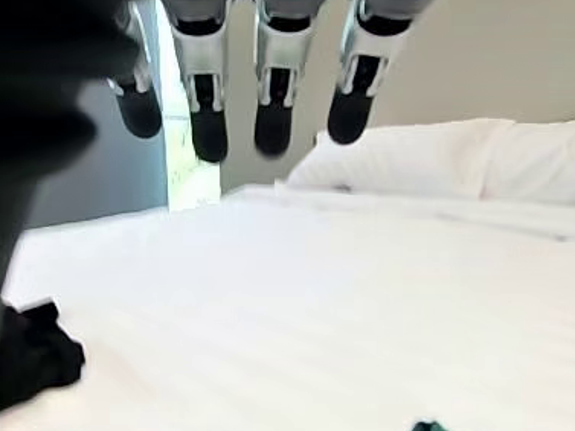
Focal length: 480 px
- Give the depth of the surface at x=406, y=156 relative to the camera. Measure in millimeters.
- 1075 mm.
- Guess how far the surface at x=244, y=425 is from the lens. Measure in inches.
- 13.4 in.
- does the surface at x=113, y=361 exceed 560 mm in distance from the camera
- No.
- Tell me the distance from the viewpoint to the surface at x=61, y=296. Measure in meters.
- 0.584 m.
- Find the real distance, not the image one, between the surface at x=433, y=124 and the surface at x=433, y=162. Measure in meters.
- 0.104 m.
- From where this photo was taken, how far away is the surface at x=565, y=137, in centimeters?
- 94.3 cm.
